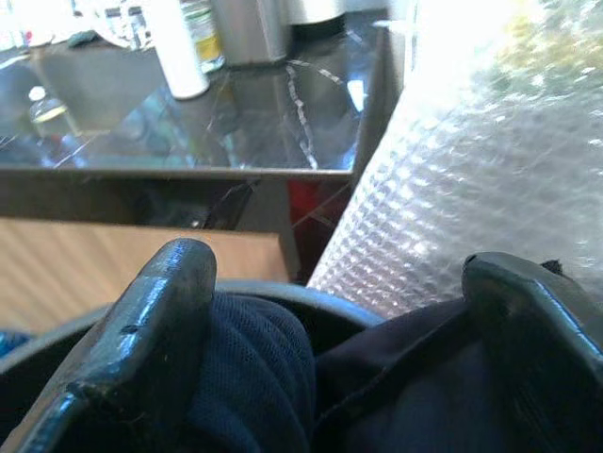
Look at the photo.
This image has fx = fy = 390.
The depth of the spot at pixel [483, 127] is 5.6 inches.
The segment joining the spot at pixel [546, 321] and the spot at pixel [461, 119] has a length of 4.2 inches.
The distance from the camera to the spot at pixel [543, 438] is 2.8 inches.
The nearer to the camera, of the spot at pixel [461, 119] and the spot at pixel [57, 43], is the spot at pixel [461, 119].
Depth-wise, of the spot at pixel [342, 389] and the spot at pixel [549, 434], the nearer is the spot at pixel [549, 434].
